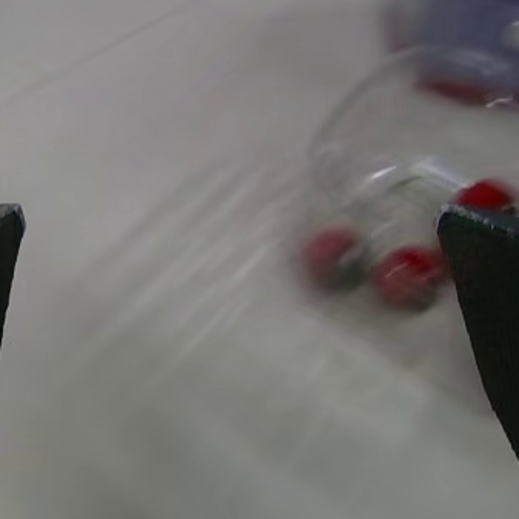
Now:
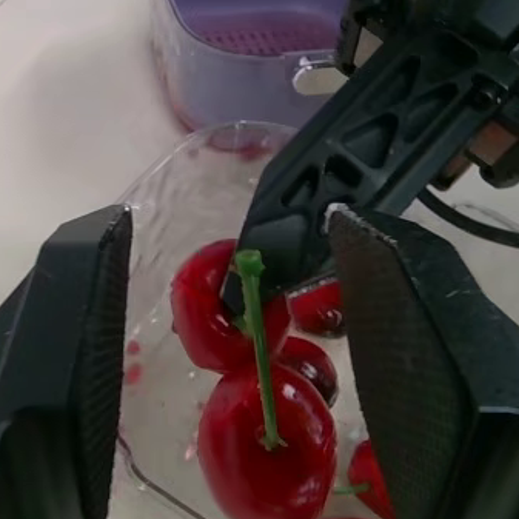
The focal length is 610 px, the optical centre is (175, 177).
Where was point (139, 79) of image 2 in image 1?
[373, 30]
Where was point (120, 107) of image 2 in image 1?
[355, 43]
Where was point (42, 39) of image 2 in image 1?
out of view
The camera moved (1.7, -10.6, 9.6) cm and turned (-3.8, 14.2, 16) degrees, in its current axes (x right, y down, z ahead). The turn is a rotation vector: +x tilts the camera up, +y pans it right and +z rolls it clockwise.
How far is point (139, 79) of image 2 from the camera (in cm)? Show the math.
Match in image 1: (373, 30)
Lens distortion: small
Corrected for the turn = (373, 30) rotated by (3.8, -14.2, -16) degrees = (167, -34)
Disparity in y = -34 - 79 = -113 px
Pixels from centre = -34 - 177 = -211 px
Depth = (focal length * move down - pixels from centre * move ahead) / disparity = (610 * (-10.6) - (-211) * 9.6) / (-113) = (-6466 - (-2025.6)) / (-113) = -4440.4 / (-113) = 39.3 cm
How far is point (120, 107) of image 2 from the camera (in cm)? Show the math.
Match in image 1: (355, 43)
Lens distortion: small
Corrected for the turn = (355, 43) rotated by (3.8, -14.2, -16) degrees = (154, -18)
Disparity in y = -18 - 107 = -125 px
Pixels from centre = -18 - 177 = -195 px
Depth = (focal length * move down - pixels from centre * move ahead) / disparity = (610 * (-10.6) - (-195) * 9.6) / (-125) = (-6466 - (-1872)) / (-125) = -4594 / (-125) = 36.8 cm
